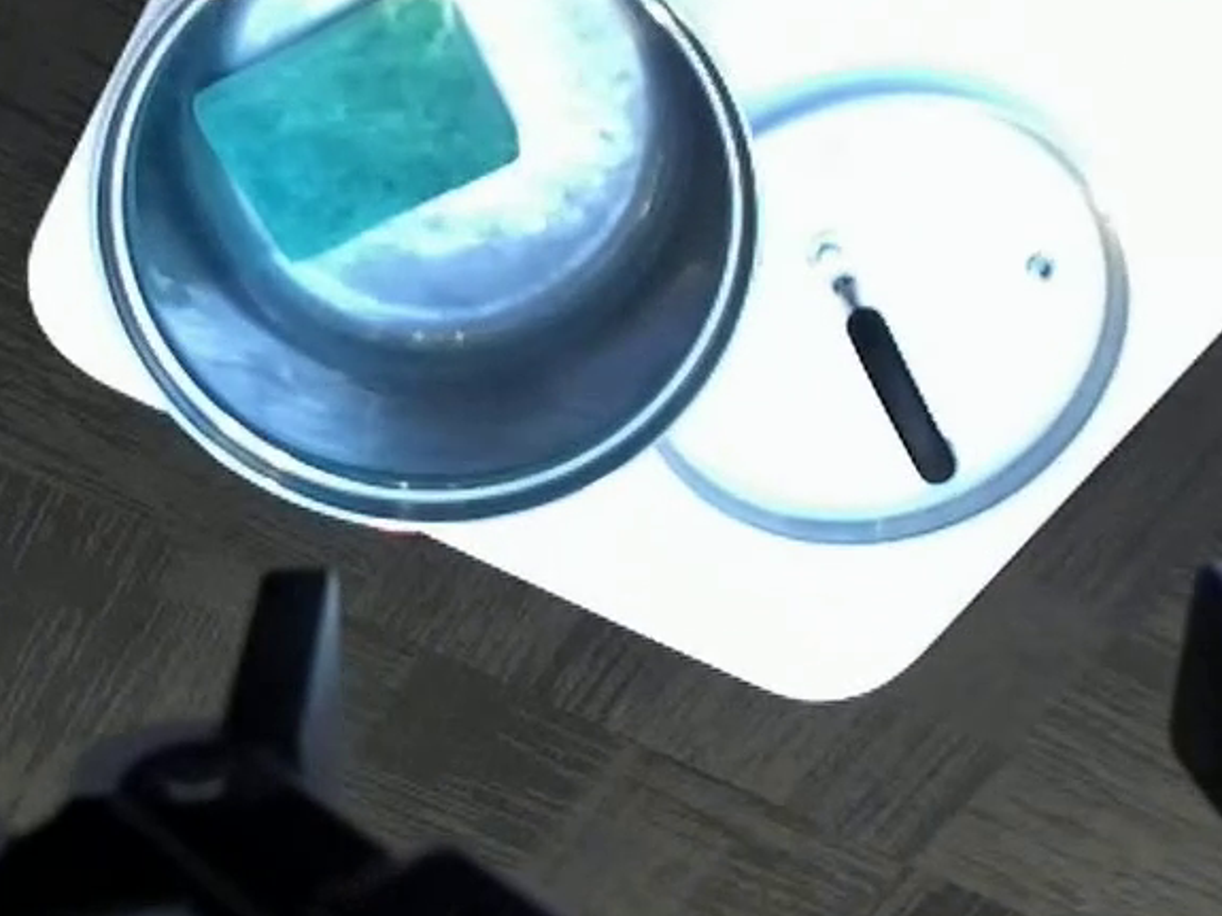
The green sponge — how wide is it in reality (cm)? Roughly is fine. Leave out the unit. 9
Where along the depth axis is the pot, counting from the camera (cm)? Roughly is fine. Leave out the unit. 52
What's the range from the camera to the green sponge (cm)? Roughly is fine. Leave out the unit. 48
